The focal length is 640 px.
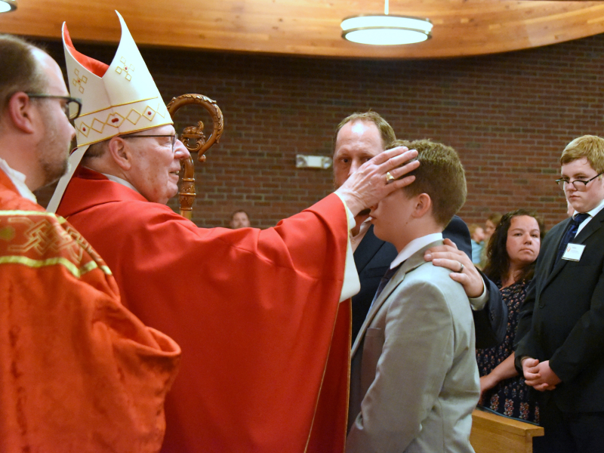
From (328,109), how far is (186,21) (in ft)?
6.59

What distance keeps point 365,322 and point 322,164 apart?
6180mm

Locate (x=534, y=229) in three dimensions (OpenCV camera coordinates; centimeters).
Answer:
(129, 2, 355)

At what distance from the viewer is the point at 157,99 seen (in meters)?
1.95

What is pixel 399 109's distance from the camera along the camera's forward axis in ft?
26.2

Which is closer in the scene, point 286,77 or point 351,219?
point 351,219

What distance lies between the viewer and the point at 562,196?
27.4 ft

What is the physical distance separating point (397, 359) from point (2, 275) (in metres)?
0.82

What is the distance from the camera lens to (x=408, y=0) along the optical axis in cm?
684

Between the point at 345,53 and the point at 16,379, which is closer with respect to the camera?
the point at 16,379

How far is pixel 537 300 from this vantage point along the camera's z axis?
304cm

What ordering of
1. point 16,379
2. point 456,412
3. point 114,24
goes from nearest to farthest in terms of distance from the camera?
point 16,379, point 456,412, point 114,24

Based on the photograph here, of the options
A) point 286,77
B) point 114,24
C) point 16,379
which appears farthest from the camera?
point 286,77

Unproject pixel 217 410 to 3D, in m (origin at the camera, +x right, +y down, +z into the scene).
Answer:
(-0.20, 0.44, 1.53)

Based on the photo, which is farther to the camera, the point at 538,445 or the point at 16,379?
the point at 538,445

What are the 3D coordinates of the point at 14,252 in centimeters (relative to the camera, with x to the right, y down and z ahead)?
(-48, 4, 108)

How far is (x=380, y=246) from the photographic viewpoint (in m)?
2.03

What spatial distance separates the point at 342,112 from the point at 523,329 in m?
5.06

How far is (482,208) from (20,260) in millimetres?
7587

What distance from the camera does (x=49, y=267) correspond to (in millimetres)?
1094

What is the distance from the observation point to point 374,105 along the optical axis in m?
7.88

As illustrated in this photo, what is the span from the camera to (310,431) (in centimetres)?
157

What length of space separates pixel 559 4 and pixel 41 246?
766 cm
